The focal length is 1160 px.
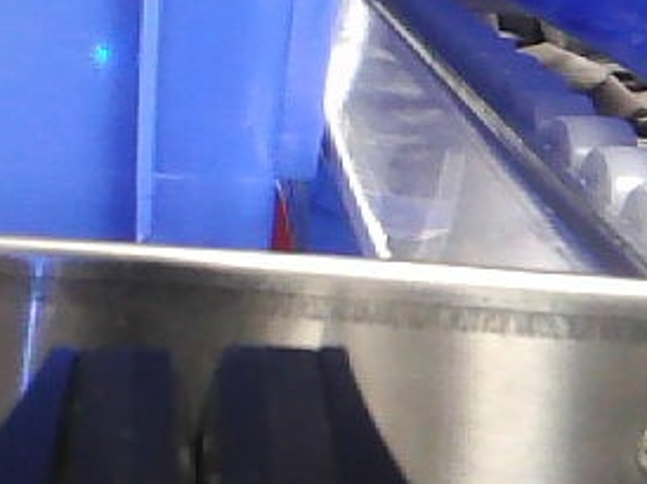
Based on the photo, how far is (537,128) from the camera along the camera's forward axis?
0.44 metres

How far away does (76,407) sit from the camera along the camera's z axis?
102mm

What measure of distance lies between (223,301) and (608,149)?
23.2 cm

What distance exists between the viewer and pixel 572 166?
41.2 centimetres

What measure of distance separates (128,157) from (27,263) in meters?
0.03

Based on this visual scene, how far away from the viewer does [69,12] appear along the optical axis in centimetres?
20.4

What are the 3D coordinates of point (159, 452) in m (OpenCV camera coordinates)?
(-0.014, 0.017, 0.098)

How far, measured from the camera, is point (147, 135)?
22.6cm

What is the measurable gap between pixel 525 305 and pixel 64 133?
8.9 centimetres

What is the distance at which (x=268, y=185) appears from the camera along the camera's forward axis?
0.25 m

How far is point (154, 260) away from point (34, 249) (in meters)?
0.02

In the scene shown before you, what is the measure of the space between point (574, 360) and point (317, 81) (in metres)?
0.07

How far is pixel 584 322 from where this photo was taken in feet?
0.71

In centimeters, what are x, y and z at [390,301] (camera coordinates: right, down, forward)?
(1.0, 0.9, 18.5)

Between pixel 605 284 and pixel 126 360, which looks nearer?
pixel 126 360

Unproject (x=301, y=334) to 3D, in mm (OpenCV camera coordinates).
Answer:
(-4, 15, 199)

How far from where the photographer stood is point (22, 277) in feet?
0.68

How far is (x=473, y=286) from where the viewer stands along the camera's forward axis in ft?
0.65

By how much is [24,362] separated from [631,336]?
4.30 inches
